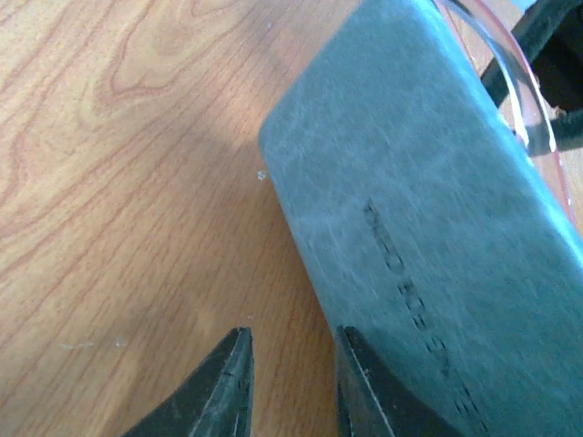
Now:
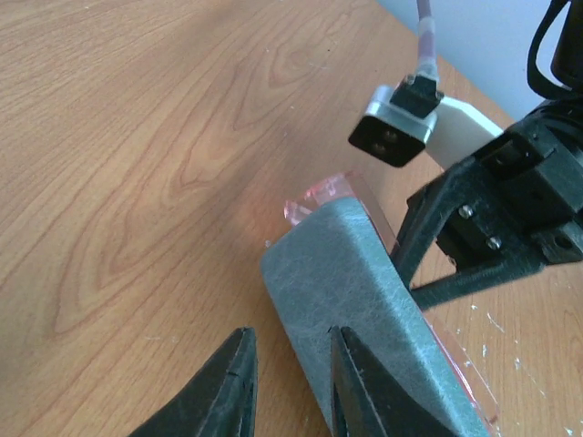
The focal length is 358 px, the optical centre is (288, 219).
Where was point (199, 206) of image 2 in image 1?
[146, 123]
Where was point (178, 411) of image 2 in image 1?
on the gripper
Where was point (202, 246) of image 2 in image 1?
[157, 184]
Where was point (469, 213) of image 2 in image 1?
out of view
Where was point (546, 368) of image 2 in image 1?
out of view
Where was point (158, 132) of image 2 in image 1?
[66, 13]
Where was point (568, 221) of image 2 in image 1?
out of view
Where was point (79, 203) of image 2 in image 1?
out of view
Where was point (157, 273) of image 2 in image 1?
[79, 233]
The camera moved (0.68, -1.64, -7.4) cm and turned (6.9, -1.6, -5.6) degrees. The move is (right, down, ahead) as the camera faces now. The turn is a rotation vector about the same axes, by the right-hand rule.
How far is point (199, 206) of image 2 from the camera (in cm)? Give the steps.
Same point in image 1: (146, 123)
Lens distortion: small
With the camera's turn undone = (146, 123) rotated by (-6.9, 1.6, 5.6) degrees = (169, 156)
Disparity in y = 156 - 206 = -50 px
Pixels from centre = 156 - 219 = -63 px
Depth = (focal length * move down - pixels from centre * move ahead) / disparity = (358 * (-1.64) - (-63) * (-7.4)) / (-50) = (-587.12 - 466.2) / (-50) = -1053.32 / (-50) = 21.1 cm
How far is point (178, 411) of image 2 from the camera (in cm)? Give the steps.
Same point in image 1: it moves with the camera, so can't triangulate
Estimated depth ≈ 5.6 cm
